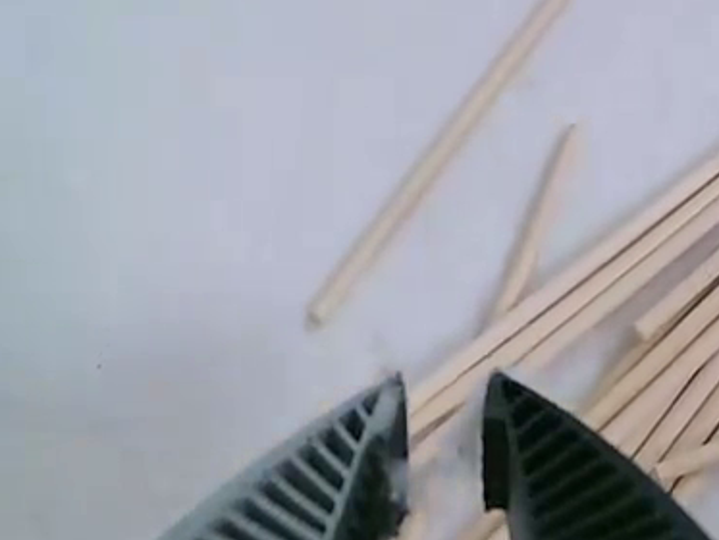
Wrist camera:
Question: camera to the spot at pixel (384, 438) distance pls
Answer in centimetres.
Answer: 12.4 cm

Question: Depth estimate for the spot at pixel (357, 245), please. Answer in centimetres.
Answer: 24.1 cm

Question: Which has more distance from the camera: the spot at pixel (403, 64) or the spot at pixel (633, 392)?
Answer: The spot at pixel (403, 64)

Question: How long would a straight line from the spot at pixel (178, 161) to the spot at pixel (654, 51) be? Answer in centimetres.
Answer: 14.3 cm

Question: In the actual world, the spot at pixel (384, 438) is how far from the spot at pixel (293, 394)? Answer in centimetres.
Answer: 11.1 cm

